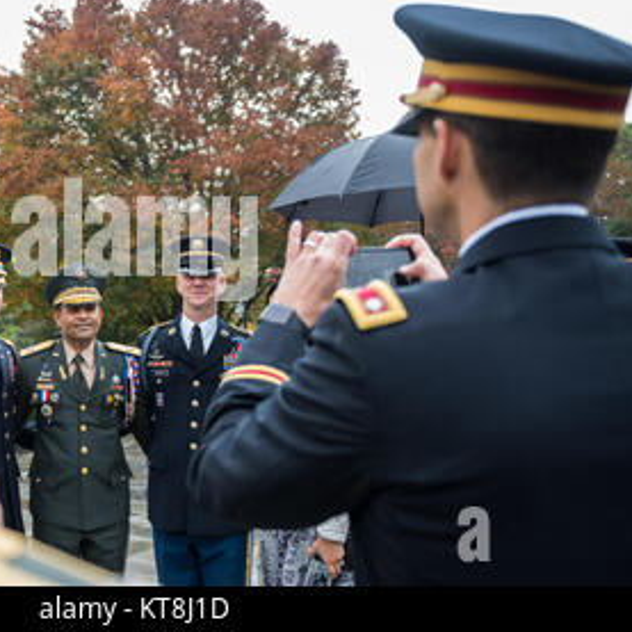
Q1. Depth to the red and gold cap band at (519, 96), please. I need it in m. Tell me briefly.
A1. About 1.25 m from the camera.

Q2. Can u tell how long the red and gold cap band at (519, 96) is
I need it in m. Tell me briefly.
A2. About 0.22 m, I think.

